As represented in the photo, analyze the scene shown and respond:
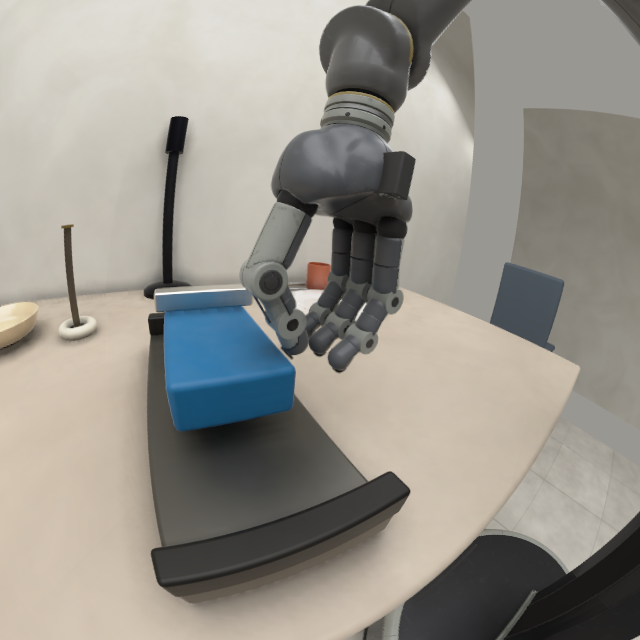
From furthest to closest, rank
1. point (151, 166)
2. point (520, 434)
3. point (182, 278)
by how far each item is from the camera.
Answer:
point (182, 278) → point (151, 166) → point (520, 434)

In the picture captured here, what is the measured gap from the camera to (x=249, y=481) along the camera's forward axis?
17.3 cm

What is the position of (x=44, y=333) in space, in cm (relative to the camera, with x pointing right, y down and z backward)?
(-56.5, 2.8, -35.6)

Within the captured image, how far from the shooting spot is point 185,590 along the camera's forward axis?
7.6 cm

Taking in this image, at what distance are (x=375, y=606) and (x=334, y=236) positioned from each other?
31.1cm

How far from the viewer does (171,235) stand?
0.633m

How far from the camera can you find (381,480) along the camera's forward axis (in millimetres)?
154

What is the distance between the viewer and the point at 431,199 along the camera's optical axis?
1142 millimetres

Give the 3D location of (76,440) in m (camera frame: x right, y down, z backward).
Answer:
(-0.257, 0.127, -0.186)

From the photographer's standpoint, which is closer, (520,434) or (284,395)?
(284,395)

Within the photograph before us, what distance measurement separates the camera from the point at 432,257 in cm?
128.1

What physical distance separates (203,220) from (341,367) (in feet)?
2.275

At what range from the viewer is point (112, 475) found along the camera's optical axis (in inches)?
6.67

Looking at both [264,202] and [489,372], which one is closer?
[489,372]

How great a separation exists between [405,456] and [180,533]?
22.4cm

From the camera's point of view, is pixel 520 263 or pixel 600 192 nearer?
pixel 600 192

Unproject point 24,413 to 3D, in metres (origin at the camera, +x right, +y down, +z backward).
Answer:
(-0.367, 0.116, -0.180)

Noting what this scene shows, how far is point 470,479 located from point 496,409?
0.164 meters

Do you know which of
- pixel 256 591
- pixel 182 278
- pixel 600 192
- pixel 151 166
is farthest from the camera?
pixel 600 192

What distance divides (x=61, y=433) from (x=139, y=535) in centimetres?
16.2

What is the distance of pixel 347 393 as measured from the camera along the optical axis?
1.177 ft

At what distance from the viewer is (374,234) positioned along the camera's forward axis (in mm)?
227

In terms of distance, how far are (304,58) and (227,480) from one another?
3.652 ft
